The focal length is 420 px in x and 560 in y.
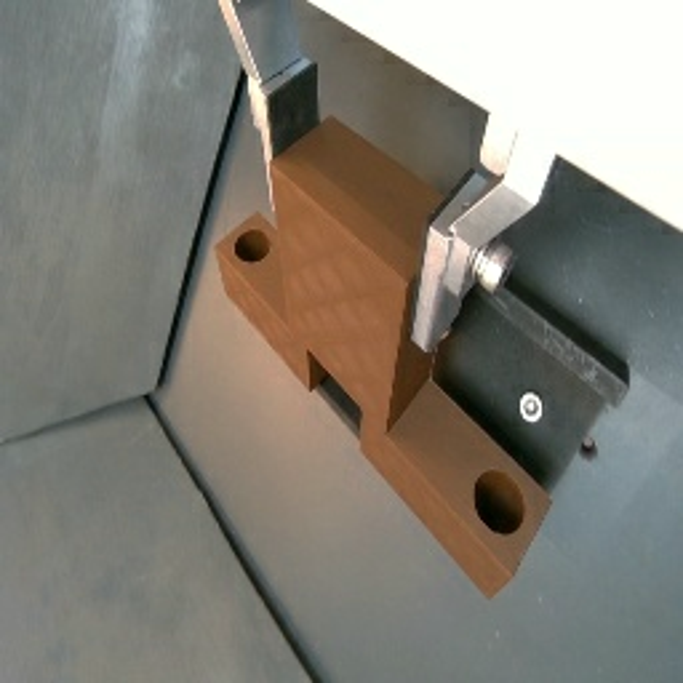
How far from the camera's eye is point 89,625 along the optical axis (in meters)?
0.303

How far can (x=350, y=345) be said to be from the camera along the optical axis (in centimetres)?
15.5

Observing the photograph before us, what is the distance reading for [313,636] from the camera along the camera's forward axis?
284 millimetres

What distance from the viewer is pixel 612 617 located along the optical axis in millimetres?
183

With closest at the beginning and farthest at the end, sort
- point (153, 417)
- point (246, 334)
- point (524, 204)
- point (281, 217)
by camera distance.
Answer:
point (524, 204) → point (281, 217) → point (246, 334) → point (153, 417)

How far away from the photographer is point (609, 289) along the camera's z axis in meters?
0.177

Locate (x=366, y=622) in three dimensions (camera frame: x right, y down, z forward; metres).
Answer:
(0.020, 0.132, 0.258)

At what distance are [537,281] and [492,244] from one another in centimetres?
10.4

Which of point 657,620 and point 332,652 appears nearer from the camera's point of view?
point 657,620

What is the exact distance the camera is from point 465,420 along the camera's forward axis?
176 millimetres

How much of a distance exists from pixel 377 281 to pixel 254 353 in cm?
19.2

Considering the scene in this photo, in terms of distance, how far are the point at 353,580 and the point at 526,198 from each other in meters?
0.222

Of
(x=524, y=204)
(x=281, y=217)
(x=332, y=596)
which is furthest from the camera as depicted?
(x=332, y=596)

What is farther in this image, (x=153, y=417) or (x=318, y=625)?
(x=153, y=417)

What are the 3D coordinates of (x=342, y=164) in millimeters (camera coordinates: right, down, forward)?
(3, -45, 140)

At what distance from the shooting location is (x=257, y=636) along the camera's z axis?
290mm

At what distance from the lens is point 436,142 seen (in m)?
0.217

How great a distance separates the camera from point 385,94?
9.14 inches

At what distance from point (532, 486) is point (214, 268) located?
0.249 meters

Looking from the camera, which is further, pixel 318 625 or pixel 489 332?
pixel 318 625

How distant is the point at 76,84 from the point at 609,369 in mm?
334

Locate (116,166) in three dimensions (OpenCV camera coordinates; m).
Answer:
(-0.158, -0.095, 0.300)

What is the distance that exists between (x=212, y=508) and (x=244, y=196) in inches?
7.42
